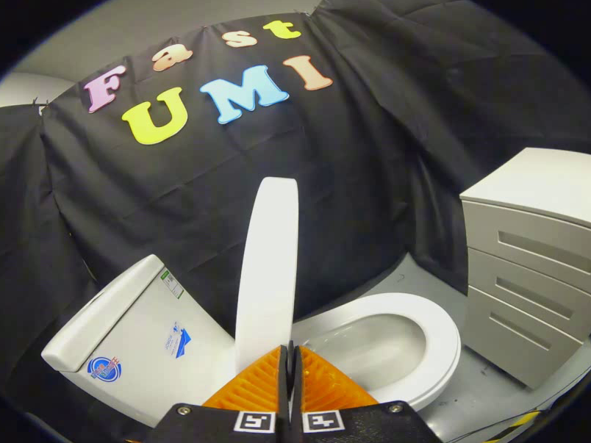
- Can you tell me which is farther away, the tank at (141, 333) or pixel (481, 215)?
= pixel (481, 215)
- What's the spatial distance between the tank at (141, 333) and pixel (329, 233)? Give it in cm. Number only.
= 105.5
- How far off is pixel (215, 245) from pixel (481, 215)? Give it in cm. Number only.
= 107.9
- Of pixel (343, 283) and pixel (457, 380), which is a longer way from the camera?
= pixel (343, 283)
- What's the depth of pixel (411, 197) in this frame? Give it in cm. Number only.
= 124.2
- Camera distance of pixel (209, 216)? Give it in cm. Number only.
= 107.9
